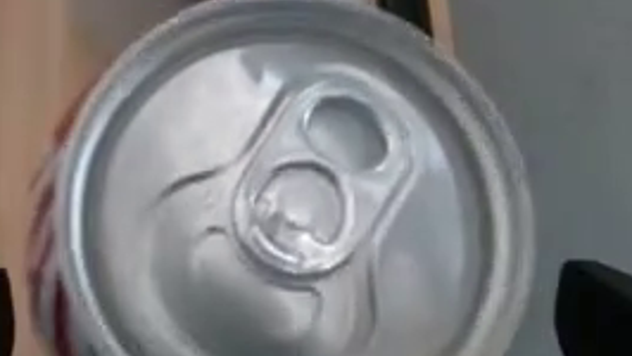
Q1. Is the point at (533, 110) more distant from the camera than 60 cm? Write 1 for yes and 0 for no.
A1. 1

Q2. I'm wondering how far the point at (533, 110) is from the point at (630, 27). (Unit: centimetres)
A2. 20.7 cm

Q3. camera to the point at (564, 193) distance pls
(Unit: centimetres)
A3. 106.4 cm

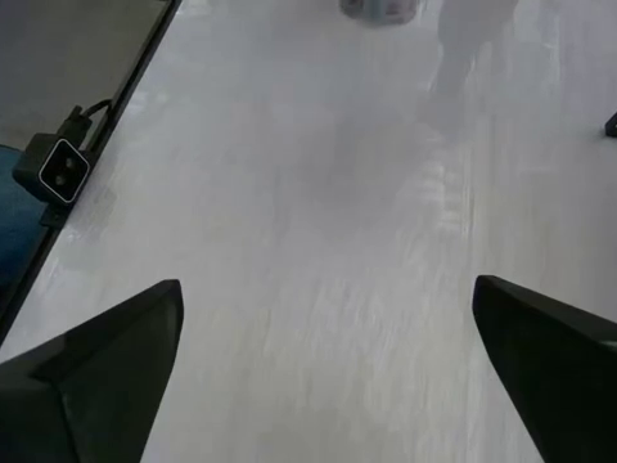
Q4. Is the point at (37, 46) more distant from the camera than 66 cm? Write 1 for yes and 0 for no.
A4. 1

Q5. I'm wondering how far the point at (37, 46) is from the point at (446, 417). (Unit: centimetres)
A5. 185.5 cm

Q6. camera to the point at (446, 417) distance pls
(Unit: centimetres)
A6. 28.9 cm

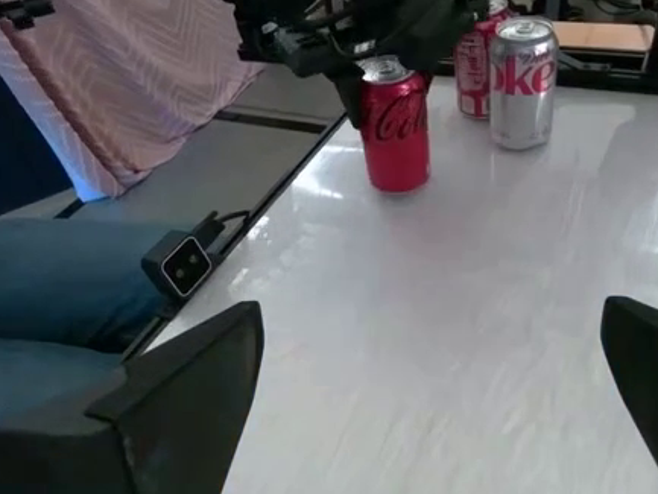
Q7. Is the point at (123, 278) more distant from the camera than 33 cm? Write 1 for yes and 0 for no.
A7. 1

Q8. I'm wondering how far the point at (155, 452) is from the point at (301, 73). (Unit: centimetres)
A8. 35.8 cm

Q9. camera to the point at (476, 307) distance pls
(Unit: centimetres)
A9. 39.8 cm

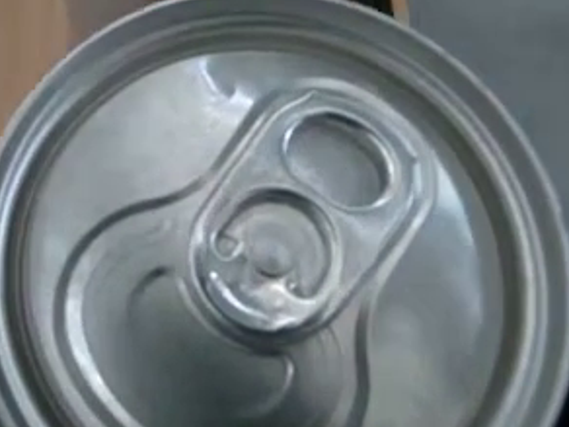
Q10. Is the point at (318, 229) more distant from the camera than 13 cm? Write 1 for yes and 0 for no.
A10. 0

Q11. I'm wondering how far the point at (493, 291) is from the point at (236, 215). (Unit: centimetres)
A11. 3.0 cm

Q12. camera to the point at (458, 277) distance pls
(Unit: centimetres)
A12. 7.6 cm

